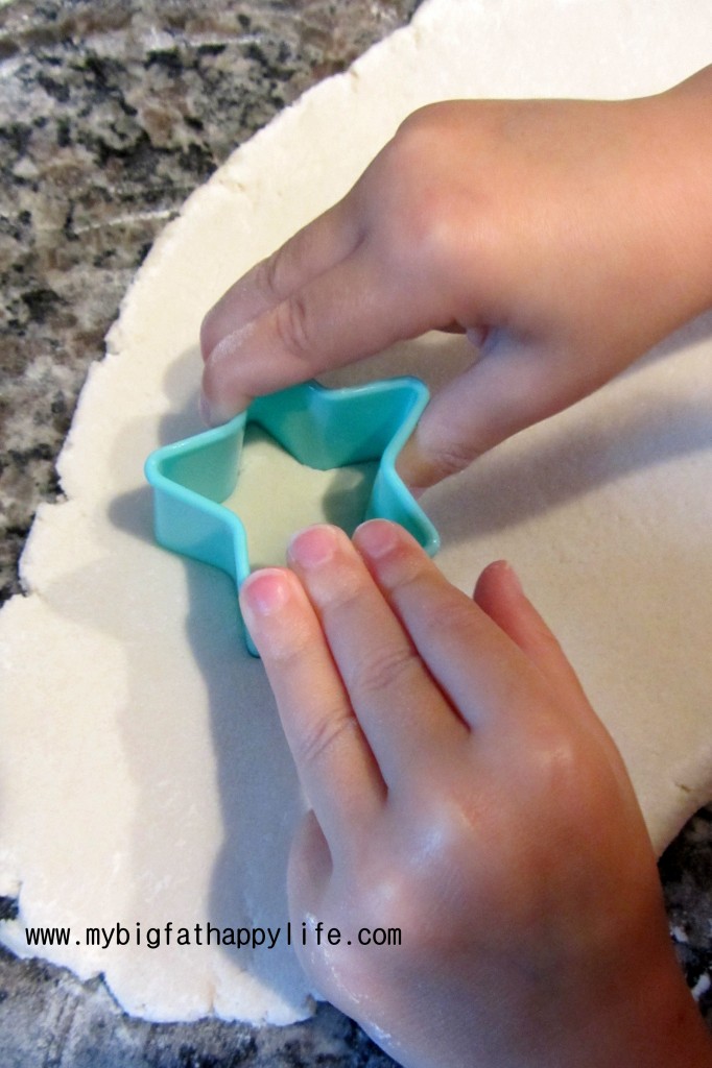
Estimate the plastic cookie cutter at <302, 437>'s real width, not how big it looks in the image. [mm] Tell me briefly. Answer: My estimate is 63 mm.
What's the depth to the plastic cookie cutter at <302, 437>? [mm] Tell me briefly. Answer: Around 306 mm.
